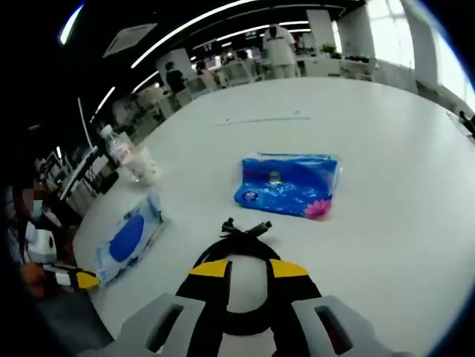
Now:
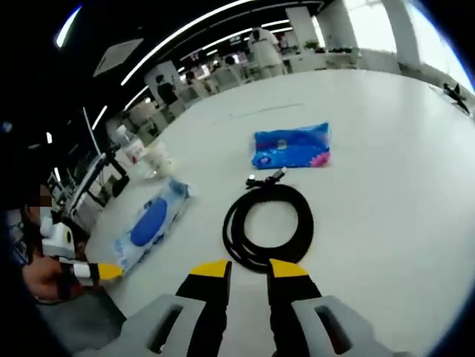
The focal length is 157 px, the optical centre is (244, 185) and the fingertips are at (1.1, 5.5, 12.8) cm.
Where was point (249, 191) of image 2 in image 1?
[225, 238]
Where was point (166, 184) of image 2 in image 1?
[145, 199]
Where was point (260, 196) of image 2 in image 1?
[236, 248]
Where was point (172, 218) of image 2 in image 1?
[145, 242]
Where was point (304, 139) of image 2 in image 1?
[303, 176]
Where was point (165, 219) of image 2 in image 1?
[141, 239]
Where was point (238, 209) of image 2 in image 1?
[210, 255]
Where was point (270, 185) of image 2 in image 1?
[249, 239]
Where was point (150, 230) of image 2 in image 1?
[127, 247]
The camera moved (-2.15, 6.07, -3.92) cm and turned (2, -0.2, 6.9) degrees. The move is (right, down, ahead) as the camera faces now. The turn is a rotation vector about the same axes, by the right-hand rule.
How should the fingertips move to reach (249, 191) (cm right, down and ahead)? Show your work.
Match in image 1: (225, 238)
Lens distortion: small
Without the rotation = (225, 238) rotated by (-2, 0.2, -6.9) degrees = (232, 246)
Shift in y = 246 - 191 = 55 px
Pixels from centre = 246 - 185 = 61 px
Depth = (focal length · move down - pixels from centre · move ahead) / shift = (157 · 6.07 - 61 · (-3.92)) / 55 = (952.99 - (-239.12)) / 55 = 1192.11 / 55 = 21.7 cm
Right of the camera = (x - centre x) · depth / focal length = (249 - 244) · 21.7 / 157 = 0.7 cm
Down from the camera = (y - centre y) · depth / focal length = (191 - 185) · 21.7 / 157 = 0.8 cm
Offset = (right, down, depth) - fingertips = (0.7, 0.8, 21.7) - (1.1, 5.5, 12.8) = (-0.4, -4.7, 8.9) cm
Between the fingers? no
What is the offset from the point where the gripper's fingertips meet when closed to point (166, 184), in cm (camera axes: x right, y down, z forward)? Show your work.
Match in image 1: (145, 199)
Lens distortion: too large to triangulate
Depth ≈ 30.9 cm
Right of the camera ≈ -16.8 cm
Down from the camera ≈ -0.2 cm
Offset = (right, down, depth) - fingertips = (-16.8, -0.2, 30.9) - (1.1, 5.5, 12.8) = (-17.9, -5.7, 18.1) cm
Between the fingers? no
